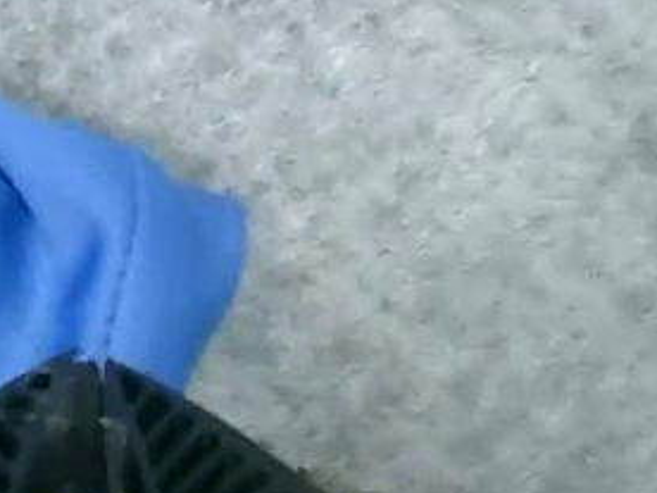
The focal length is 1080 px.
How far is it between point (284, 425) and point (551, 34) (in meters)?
0.074

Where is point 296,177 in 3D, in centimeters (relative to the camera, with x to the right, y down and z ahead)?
(-0.5, -1.1, 16.6)

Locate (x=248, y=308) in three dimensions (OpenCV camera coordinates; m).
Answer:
(-0.012, 0.010, 0.169)

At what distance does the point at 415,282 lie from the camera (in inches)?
6.98

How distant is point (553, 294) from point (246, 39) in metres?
0.068

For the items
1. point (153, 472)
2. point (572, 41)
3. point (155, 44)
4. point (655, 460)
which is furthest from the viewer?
point (655, 460)

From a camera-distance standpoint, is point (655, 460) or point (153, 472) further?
point (655, 460)

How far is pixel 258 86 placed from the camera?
0.160m

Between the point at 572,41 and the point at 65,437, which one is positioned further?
the point at 572,41

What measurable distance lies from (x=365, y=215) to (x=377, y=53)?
25mm

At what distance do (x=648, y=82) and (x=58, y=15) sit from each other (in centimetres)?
9.3

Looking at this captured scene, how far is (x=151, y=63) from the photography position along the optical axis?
0.506 feet

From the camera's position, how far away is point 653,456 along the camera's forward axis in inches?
7.90

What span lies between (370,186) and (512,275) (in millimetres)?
30

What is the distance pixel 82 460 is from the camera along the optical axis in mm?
121

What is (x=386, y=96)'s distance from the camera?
16.7 centimetres

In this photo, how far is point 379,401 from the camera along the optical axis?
7.14 inches

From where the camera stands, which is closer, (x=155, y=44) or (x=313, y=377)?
(x=155, y=44)

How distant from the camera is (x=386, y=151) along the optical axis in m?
0.170

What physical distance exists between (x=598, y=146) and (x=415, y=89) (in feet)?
0.108

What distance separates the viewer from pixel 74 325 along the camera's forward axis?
0.143 metres

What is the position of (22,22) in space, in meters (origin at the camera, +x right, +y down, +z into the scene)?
(-0.042, -0.031, 0.147)

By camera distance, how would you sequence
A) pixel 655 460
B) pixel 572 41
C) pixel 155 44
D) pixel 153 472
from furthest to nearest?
pixel 655 460 → pixel 572 41 → pixel 155 44 → pixel 153 472
